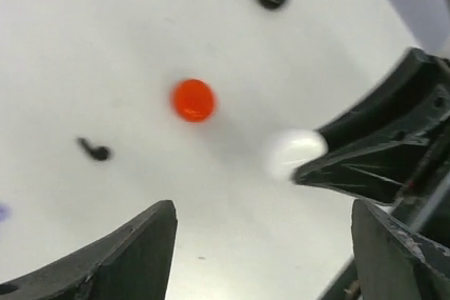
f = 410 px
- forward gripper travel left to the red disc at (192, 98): 25.0 centimeters.
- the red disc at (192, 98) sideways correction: Left by 7.7 centimeters.
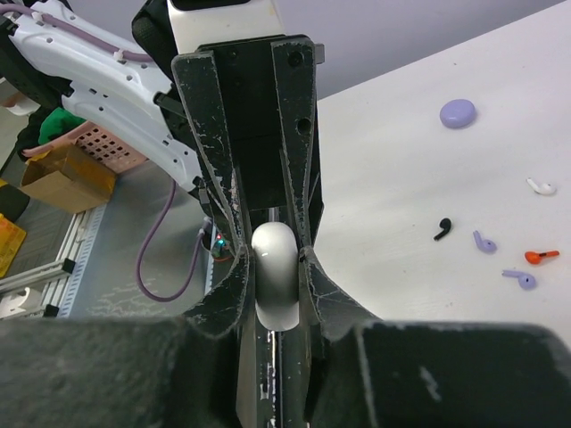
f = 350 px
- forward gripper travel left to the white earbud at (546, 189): 20.7 centimeters.
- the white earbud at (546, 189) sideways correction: Right by 32.2 centimeters.
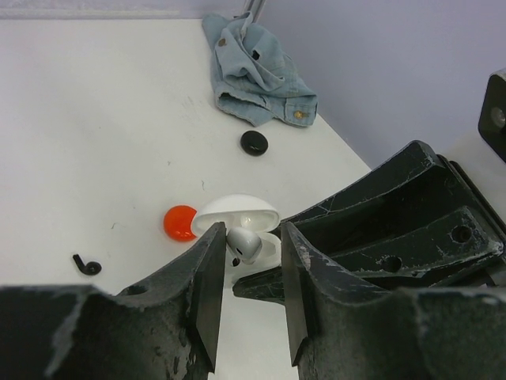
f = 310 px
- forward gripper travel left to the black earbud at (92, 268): 6.2 centimeters.
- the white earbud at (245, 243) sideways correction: Left by 0.4 centimeters.
